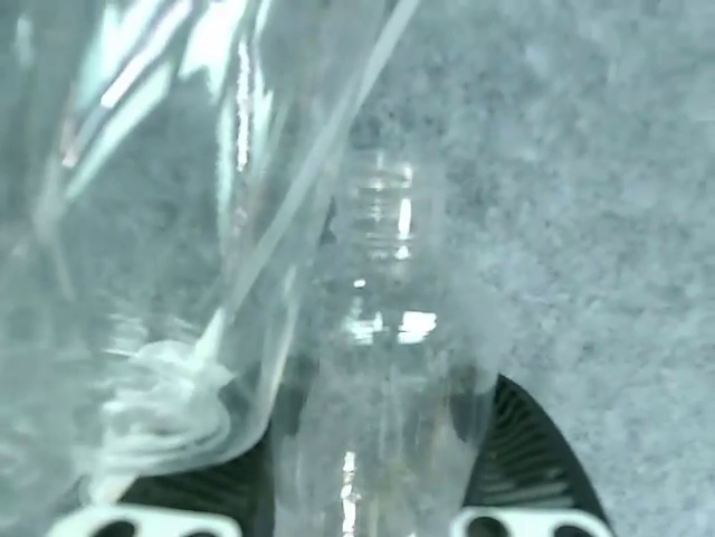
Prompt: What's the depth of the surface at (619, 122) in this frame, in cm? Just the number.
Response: 10.7

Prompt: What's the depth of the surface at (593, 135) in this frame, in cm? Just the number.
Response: 10.8

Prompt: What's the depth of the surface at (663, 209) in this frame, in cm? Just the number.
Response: 11.4

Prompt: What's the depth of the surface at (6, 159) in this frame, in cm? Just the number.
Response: 10.3

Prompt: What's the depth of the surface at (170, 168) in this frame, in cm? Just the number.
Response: 11.1

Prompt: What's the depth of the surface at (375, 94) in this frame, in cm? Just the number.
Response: 10.4

